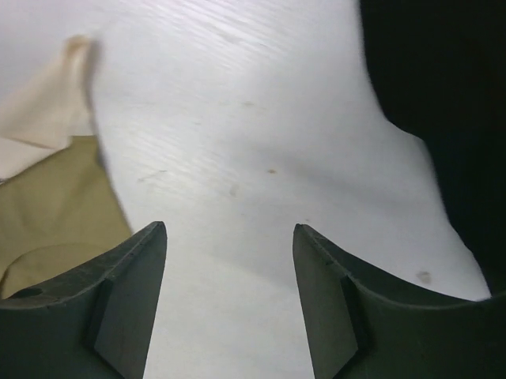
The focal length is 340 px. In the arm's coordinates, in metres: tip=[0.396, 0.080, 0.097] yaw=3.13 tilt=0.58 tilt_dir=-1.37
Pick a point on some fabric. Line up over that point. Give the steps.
Fabric: pixel (46, 223)
Spot straight below the gripper: (247, 178)
Error right in the picture: about -0.153 m
Error up in the picture: about -0.041 m
Picture right, in the arm's axes = (cos(yaw), sin(yaw)) = (cos(3.13), sin(3.13)) = (-1.000, 0.012)
Picture up, in the arm's axes = (-sin(yaw), cos(yaw)) = (-0.012, -1.000)
Move = error right * picture right + error up * picture up = -0.153 * (-1.000, 0.012) + (-0.041) * (-0.012, -1.000) = (0.153, 0.039) m
Goal = tip + move = (0.396, 0.080) + (0.153, 0.039) = (0.549, 0.119) m
Length of the move = sqrt(0.153^2 + 0.039^2) = 0.158 m
Lined up before the move (within 0.02 m)? 0.158 >= 0.02, so no
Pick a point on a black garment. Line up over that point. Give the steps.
Black garment: pixel (469, 58)
Spot straight below the gripper: (247, 178)
Error right in the picture: about 0.119 m
Error up in the picture: about 0.075 m
Picture right, in the arm's axes = (cos(yaw), sin(yaw)) = (cos(3.13), sin(3.13)) = (-1.000, 0.012)
Picture up, in the arm's axes = (-sin(yaw), cos(yaw)) = (-0.012, -1.000)
Move = error right * picture right + error up * picture up = 0.119 * (-1.000, 0.012) + 0.075 * (-0.012, -1.000) = (-0.120, -0.074) m
Goal = tip + move = (0.396, 0.080) + (-0.120, -0.074) = (0.276, 0.006) m
Length of the move = sqrt((-0.120)^2 + (-0.074)^2) = 0.141 m
Lined up before the move (within 0.02 m)? 0.141 >= 0.02, so no
